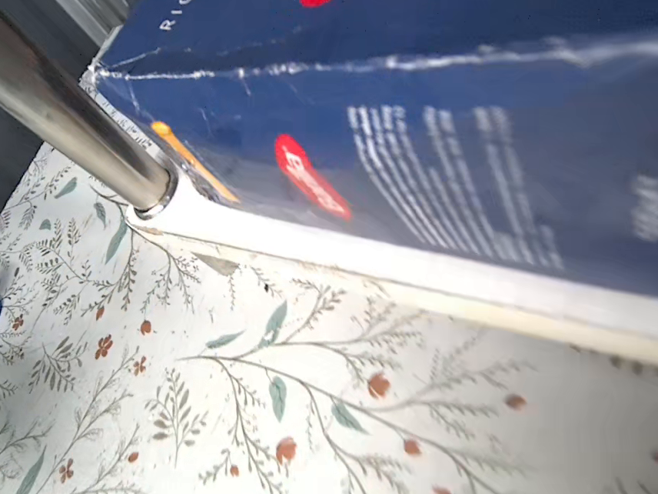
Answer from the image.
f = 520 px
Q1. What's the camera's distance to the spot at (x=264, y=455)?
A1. 0.242m.

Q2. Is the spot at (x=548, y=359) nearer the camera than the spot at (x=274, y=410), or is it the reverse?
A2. Should be the spot at (x=548, y=359).

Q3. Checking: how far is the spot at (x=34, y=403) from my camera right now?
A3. Around 0.349m.

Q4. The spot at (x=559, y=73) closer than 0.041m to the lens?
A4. no

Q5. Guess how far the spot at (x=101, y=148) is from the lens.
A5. About 0.245m.

